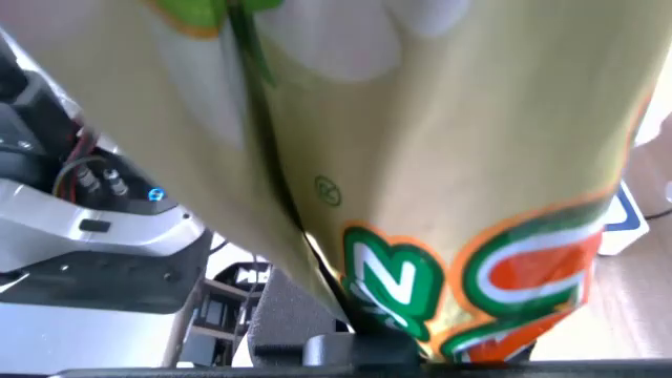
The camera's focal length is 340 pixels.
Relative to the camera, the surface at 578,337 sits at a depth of 37.4 centimeters.
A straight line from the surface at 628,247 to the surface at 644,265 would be 2.5 centimeters long.
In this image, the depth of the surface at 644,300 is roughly 39.5 centimeters.
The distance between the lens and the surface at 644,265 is 41.9 centimeters.
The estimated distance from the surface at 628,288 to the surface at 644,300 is 1.8 centimeters.
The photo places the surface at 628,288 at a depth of 40.4 centimeters.
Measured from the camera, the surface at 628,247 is 43.4 centimeters away.
